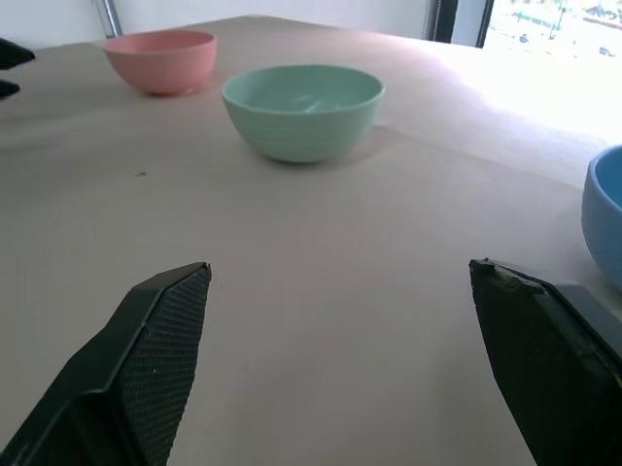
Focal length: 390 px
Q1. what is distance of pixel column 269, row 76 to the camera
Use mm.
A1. 343 millimeters

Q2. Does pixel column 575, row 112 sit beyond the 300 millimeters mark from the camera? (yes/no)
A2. Yes

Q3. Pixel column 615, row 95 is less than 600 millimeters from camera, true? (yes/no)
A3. Yes

